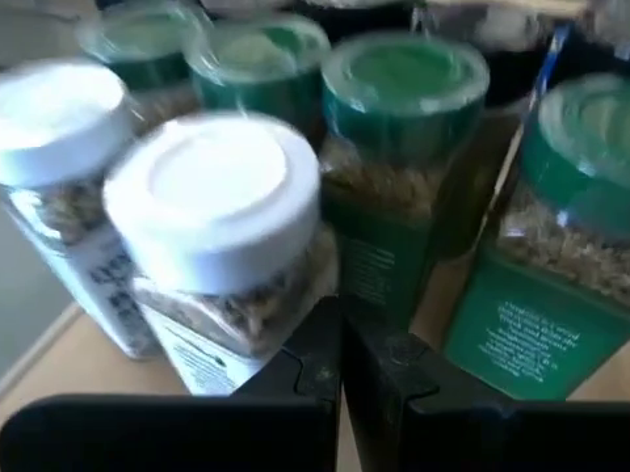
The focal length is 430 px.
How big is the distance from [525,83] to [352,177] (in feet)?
0.217

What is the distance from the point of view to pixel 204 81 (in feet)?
0.394

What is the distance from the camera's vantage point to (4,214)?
1.459 meters

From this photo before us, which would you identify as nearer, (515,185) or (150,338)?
(515,185)

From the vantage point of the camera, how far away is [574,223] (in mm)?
100

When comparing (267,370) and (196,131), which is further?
(196,131)

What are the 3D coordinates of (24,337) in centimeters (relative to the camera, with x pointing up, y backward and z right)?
(-28.0, -112.2, -80.1)

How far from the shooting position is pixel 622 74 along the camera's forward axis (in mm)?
115

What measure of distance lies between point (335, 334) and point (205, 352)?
0.142 ft

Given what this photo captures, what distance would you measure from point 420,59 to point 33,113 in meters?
0.105

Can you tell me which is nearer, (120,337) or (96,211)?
(96,211)

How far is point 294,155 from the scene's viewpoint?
3.73 inches

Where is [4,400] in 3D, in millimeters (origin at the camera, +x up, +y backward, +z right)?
(-66, -163, -125)

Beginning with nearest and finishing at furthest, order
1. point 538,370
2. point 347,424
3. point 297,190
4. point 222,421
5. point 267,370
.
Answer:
point 222,421
point 267,370
point 297,190
point 538,370
point 347,424

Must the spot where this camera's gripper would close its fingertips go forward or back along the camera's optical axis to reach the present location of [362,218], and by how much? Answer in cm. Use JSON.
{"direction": "forward", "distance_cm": 2.0}

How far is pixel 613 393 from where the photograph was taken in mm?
208

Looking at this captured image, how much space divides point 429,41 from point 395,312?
0.091 m

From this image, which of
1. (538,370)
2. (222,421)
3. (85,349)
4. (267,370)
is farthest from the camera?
(85,349)

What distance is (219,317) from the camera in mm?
93

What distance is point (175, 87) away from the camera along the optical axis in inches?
5.35

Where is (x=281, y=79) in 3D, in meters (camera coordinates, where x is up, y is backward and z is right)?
(0.043, -0.115, -0.009)

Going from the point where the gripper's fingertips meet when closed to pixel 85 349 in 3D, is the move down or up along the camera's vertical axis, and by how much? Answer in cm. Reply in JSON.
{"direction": "down", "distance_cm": 2.9}

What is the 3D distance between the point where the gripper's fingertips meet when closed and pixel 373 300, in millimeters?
51

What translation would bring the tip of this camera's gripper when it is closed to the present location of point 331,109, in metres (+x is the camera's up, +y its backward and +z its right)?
(0.054, -0.004, -0.001)

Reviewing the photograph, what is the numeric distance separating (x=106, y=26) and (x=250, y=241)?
113 millimetres

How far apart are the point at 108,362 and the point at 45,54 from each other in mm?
2805

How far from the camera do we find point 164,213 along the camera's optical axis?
0.270ft
